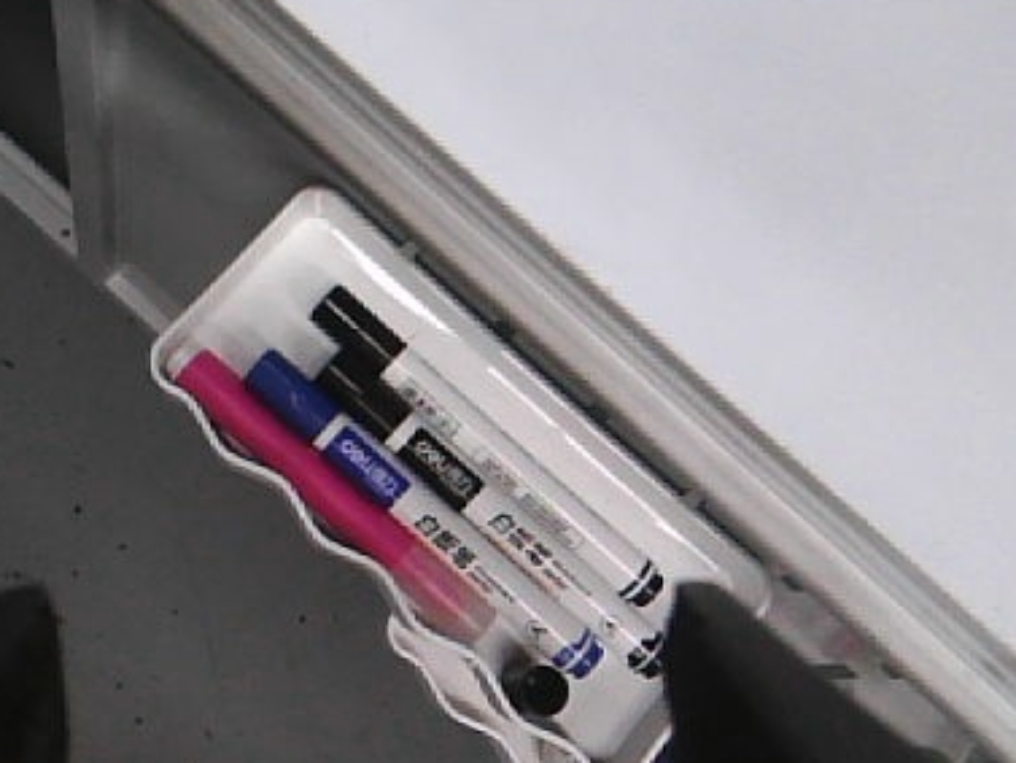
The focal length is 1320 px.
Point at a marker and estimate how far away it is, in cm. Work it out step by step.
Pixel: (440, 597)
Edges: (189, 363), (481, 635)
Size in the image = √((481 - 189)² + (635 - 363)²) = 399 px
Physical size ≈ 12.6 cm
Depth = focal length · physical size / size in the image = 1320 · 12.6 / 399 = 41.7 cm
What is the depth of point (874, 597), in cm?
27.4
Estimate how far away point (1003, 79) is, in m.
0.234
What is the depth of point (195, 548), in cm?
105.1
